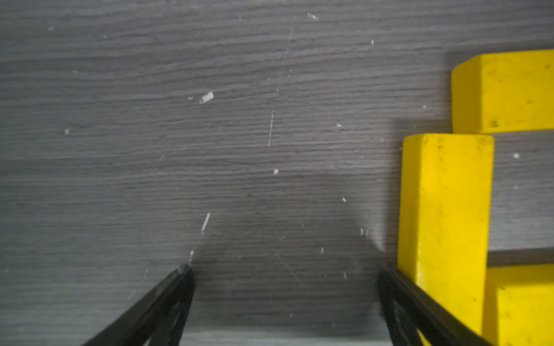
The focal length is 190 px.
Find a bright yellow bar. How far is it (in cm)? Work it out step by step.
Pixel: (503, 84)
Edges: (501, 53), (506, 131)
Size in the image = √((506 - 501)² + (131 - 53)²) = 78 px
Actual size ≈ 2.9 cm
Depth = focal length · actual size / size in the image = 190 · 2.9 / 78 = 7.1 cm
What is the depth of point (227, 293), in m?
0.097
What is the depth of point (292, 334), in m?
0.098
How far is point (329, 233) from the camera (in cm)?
9.5
